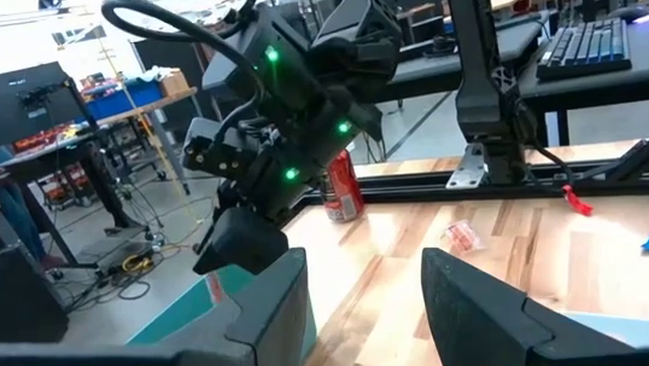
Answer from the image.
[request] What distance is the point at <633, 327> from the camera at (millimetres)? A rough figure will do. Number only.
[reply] 231
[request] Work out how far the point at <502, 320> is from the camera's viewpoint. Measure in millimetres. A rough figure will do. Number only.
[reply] 65
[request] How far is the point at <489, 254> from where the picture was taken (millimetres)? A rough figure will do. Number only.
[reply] 462
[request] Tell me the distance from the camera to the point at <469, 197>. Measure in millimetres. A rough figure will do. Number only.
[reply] 591
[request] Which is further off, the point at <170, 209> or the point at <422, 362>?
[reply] point at <170, 209>
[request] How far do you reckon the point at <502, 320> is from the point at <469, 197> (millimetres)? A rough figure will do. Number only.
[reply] 560
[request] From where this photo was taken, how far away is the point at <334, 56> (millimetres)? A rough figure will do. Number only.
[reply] 306
